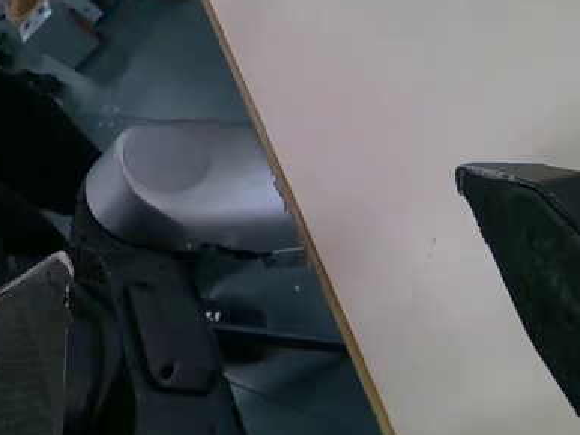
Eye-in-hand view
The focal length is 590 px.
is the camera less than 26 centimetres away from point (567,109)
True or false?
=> true
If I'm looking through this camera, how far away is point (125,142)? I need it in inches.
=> 14.2
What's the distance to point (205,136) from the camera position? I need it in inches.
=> 15.7
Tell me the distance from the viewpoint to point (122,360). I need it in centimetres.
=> 27.3
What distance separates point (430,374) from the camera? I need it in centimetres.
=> 13.0
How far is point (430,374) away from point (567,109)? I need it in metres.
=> 0.067
